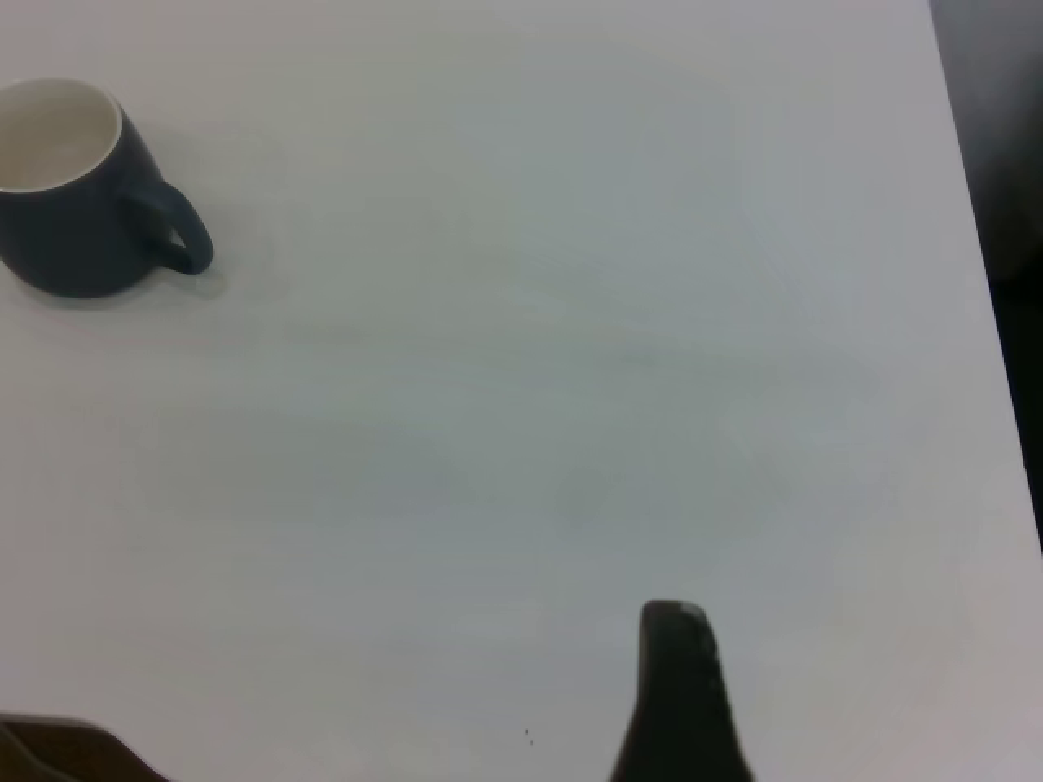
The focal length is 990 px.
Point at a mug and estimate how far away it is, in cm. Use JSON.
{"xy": [75, 197], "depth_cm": 49.0}
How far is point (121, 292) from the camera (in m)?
0.561
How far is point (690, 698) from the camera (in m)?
0.101
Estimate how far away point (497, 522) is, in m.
0.499
